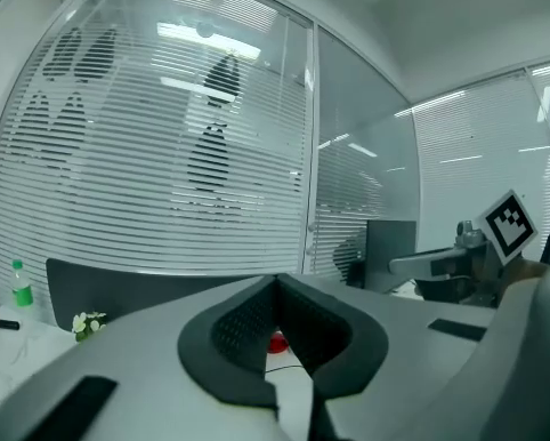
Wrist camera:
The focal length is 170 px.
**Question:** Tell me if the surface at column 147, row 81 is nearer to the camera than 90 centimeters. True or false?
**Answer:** True.

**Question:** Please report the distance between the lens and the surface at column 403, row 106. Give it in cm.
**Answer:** Around 113.0 centimeters.

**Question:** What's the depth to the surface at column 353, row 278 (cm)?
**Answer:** Its depth is about 77.0 centimeters.

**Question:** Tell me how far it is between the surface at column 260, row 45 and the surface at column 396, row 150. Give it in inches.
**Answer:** Looks like 44.2 inches.

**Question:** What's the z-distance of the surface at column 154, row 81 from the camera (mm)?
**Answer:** The surface at column 154, row 81 sits about 382 millimeters away.

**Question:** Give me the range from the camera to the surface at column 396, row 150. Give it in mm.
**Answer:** I'd say 1038 millimeters.

